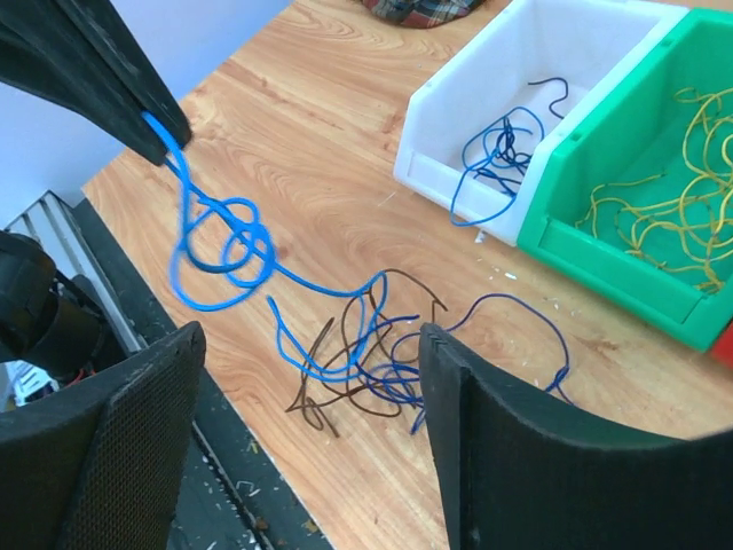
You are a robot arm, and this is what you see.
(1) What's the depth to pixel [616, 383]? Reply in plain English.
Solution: Around 0.300m.
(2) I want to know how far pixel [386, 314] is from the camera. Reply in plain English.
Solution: Looks like 0.375m.
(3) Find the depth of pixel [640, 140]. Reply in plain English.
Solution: The camera is 0.356m from pixel [640, 140].
